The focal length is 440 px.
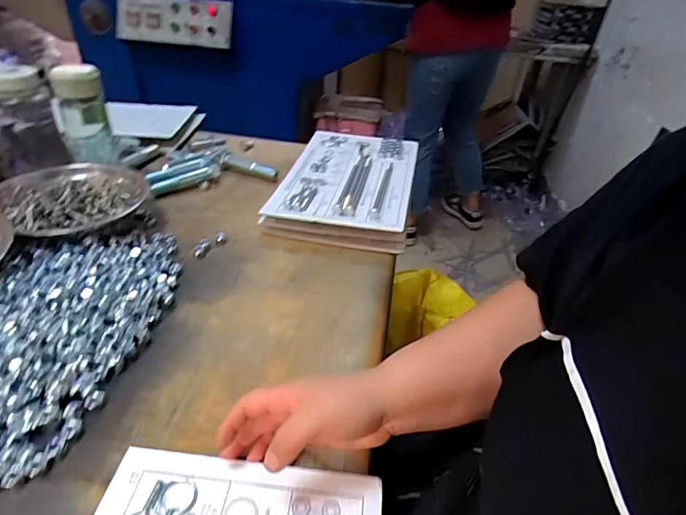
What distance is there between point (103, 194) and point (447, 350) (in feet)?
2.035

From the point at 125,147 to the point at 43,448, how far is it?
68.3 cm

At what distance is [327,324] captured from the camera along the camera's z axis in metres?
0.547

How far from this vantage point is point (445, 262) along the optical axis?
6.429ft

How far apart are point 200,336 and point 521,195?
7.247 ft

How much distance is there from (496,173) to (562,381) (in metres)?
2.215

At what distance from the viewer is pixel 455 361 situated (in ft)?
1.170

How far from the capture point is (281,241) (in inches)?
27.41

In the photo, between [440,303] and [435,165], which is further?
[435,165]

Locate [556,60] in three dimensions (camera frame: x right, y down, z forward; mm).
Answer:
(967, -892, 2011)

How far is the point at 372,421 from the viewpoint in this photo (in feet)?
1.106

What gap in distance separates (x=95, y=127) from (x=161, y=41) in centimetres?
149.4

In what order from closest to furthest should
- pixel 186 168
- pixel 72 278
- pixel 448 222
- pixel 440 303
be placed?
pixel 72 278 → pixel 186 168 → pixel 440 303 → pixel 448 222

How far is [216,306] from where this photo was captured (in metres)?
0.567

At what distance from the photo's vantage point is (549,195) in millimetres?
2201

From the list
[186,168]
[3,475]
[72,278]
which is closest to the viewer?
[3,475]

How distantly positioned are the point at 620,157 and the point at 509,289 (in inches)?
59.48

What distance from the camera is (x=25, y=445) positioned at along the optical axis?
39.0 cm

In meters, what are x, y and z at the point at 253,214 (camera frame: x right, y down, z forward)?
(-0.151, -0.072, 0.750)

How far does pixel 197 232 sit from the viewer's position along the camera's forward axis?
71.3 cm

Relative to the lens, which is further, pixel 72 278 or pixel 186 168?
pixel 186 168

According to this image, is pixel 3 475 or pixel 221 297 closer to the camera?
pixel 3 475

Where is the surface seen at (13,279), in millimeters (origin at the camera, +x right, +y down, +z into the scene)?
(-377, 26, 509)
